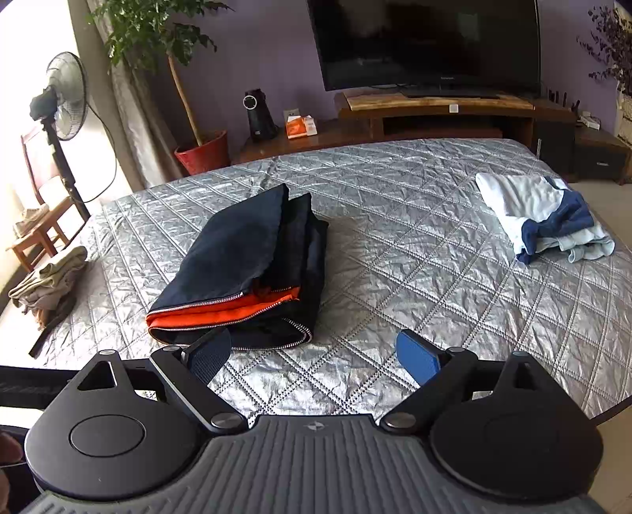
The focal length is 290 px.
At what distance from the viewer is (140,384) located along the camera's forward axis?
2.94 inches

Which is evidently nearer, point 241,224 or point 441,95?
point 241,224

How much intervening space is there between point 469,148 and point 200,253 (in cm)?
57.0

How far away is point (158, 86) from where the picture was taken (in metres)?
1.062

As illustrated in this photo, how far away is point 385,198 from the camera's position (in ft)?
1.450

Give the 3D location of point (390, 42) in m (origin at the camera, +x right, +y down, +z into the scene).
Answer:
(0.280, -0.843, 0.855)

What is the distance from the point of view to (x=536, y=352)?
209 mm

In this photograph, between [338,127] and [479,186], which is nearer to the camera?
[479,186]

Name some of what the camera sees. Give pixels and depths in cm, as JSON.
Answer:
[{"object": "jacket", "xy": [241, 269], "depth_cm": 30.1}]

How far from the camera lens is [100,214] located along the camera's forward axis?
680mm

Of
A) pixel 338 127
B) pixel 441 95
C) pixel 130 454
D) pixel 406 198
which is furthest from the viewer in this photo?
pixel 338 127

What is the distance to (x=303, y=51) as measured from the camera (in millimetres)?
1106

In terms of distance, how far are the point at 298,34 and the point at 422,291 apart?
1.337 metres

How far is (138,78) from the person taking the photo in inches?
35.63

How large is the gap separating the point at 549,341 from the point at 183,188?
743 mm

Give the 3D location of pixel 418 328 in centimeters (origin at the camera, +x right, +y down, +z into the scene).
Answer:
(9.8, 6.2, 26.5)

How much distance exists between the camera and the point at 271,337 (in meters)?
0.267

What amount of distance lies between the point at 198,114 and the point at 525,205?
1455 millimetres
